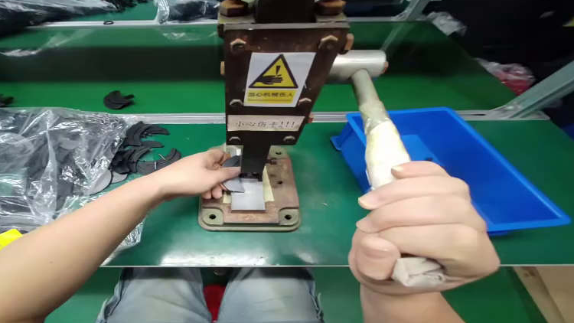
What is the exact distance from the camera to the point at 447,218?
0.519 feet

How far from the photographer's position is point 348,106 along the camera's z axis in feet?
3.663

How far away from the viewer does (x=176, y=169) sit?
0.289 m

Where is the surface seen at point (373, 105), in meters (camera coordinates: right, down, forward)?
(0.068, -0.060, 0.244)

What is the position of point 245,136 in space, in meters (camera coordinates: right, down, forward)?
(-0.046, -0.037, 0.271)

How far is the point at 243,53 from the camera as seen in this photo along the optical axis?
17.9 centimetres

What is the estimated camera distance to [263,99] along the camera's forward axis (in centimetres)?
22.1

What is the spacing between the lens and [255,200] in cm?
36.7

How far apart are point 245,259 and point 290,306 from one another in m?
0.208

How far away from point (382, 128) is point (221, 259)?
0.307m

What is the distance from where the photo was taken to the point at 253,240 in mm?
376

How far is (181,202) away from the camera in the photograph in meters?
0.398

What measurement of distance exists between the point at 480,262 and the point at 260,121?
0.201 m

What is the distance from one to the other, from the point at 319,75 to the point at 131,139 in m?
0.434

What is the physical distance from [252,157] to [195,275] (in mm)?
427

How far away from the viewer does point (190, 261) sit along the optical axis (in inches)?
12.75

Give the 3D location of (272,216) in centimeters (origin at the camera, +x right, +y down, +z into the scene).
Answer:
(-2.1, 11.4, 37.5)
